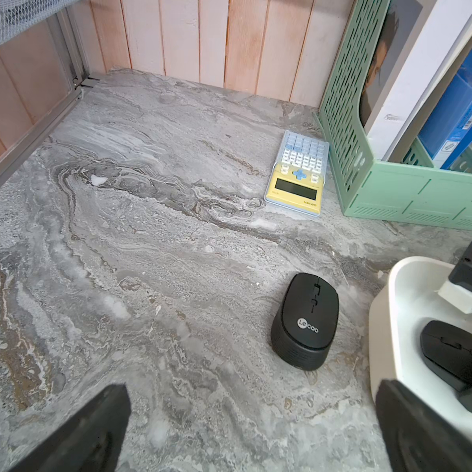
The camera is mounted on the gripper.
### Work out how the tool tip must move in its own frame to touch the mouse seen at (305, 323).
Right 4.8 cm / down 8.5 cm / forward 12.3 cm

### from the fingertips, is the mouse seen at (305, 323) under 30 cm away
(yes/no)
Yes

